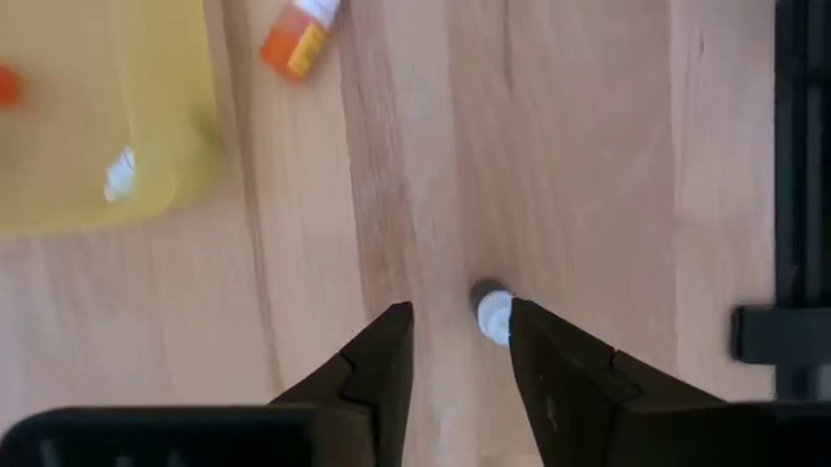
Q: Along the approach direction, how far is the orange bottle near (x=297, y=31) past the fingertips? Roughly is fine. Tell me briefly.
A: It's 9 centimeters.
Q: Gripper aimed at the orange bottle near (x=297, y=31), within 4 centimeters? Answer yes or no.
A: No
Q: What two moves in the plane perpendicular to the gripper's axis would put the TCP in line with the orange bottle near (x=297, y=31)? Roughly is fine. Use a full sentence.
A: The gripper should go 6 centimeters to the left and 8 centimeters up.
